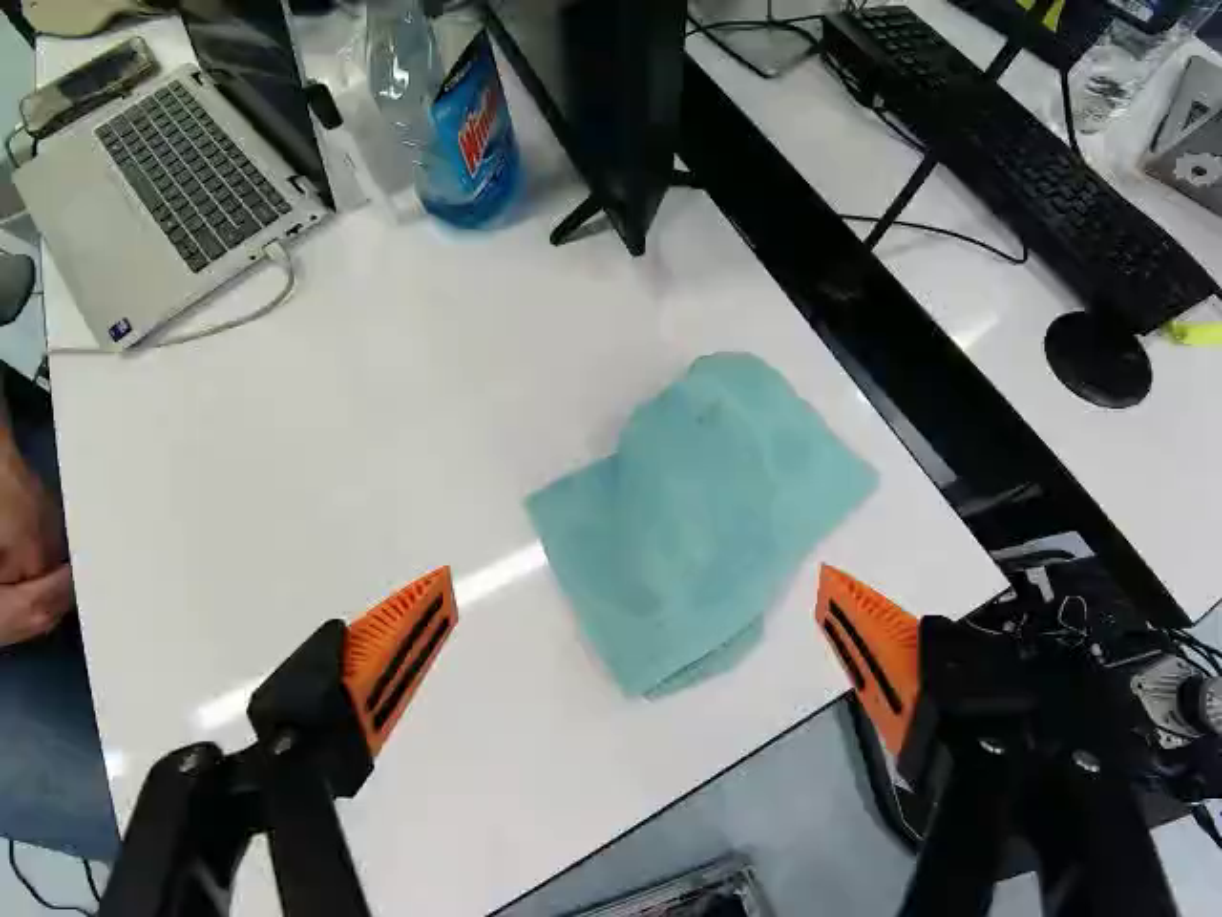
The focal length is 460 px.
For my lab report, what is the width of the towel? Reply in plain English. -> The span of the towel from edge to edge is 6.4 in.
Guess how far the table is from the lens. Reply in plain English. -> The range from the camera to the table is 13.9 in.
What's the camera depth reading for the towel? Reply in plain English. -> The depth at the towel is 12.5 in.
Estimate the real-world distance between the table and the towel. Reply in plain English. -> The distance of the table from the towel is about 10.9 in.
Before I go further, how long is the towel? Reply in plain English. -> Measured end to end, the towel is approximately 9.1 in.
